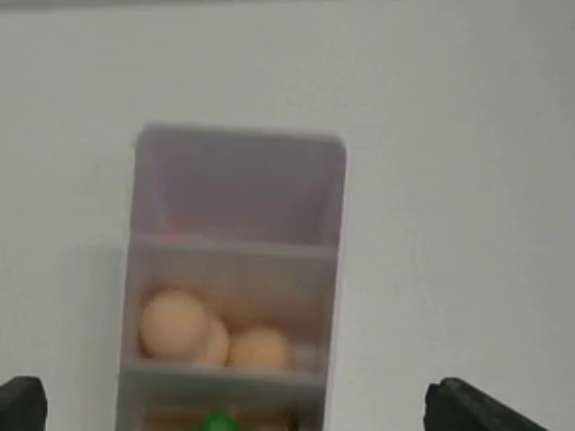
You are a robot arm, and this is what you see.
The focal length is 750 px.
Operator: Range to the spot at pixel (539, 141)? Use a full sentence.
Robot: The spot at pixel (539, 141) sits 50.3 cm from the camera.
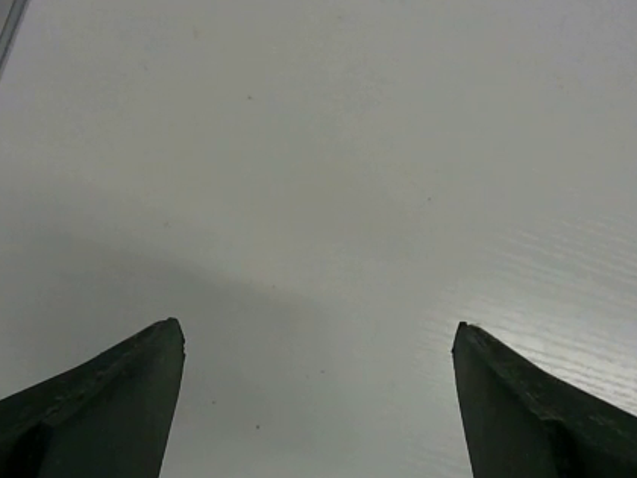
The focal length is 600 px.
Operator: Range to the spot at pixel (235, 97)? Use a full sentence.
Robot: The spot at pixel (235, 97) sits 31.0 cm from the camera.
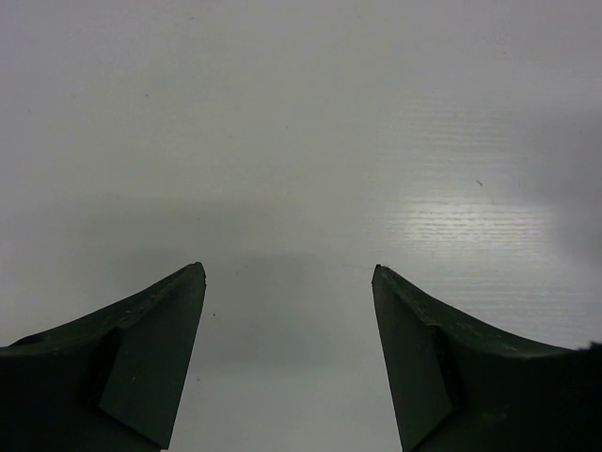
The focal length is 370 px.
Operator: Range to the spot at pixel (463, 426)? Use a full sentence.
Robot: The spot at pixel (463, 426) sits 6.9 cm from the camera.
